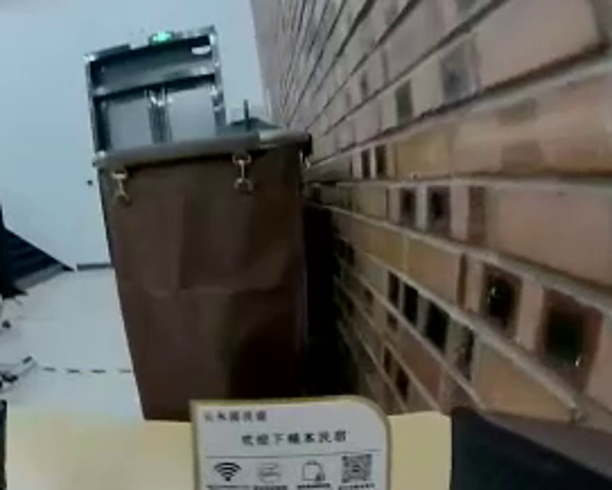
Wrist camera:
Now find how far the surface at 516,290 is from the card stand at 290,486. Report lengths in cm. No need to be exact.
approximately 20 cm

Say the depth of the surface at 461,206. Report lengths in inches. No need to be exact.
approximately 12 in

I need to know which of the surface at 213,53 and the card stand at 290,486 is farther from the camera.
the surface at 213,53

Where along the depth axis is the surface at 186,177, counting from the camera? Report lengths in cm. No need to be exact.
approximately 55 cm

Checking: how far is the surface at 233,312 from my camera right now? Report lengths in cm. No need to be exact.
approximately 59 cm

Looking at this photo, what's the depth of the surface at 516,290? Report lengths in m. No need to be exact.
approximately 0.24 m

